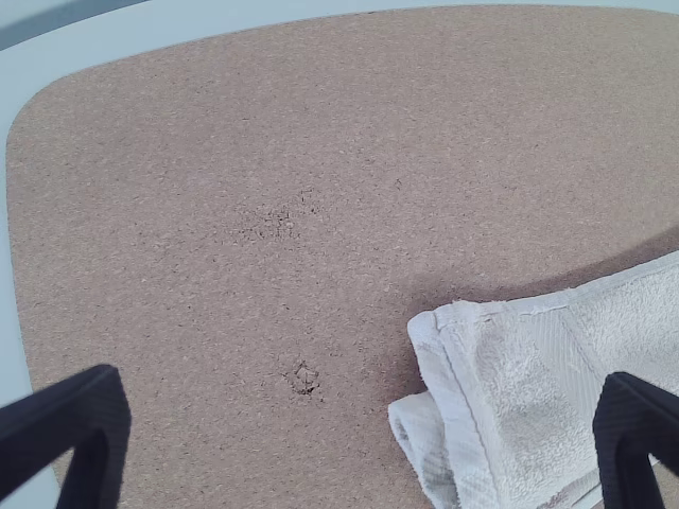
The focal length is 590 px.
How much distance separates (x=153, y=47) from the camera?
28.3 cm

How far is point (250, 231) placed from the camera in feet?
0.84

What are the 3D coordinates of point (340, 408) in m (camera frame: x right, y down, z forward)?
(-0.011, 0.060, 0.237)

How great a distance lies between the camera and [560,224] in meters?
0.29

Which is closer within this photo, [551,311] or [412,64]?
[551,311]

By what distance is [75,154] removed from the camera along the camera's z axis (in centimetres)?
25.1

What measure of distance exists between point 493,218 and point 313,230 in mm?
89

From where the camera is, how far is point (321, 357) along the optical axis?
24.3 centimetres

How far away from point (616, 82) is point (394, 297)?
225mm

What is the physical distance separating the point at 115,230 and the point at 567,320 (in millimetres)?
200

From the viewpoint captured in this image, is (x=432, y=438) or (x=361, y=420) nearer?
(x=432, y=438)

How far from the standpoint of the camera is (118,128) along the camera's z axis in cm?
26.0

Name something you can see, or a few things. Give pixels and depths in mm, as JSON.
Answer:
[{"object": "small chipped pit", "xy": [306, 375], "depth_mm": 239}]

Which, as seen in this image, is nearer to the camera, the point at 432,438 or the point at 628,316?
the point at 432,438

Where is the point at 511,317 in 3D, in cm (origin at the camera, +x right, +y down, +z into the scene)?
(6.0, 2.2, 23.4)

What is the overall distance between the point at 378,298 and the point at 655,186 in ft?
0.64

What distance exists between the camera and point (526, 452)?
212mm

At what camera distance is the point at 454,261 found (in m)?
0.27
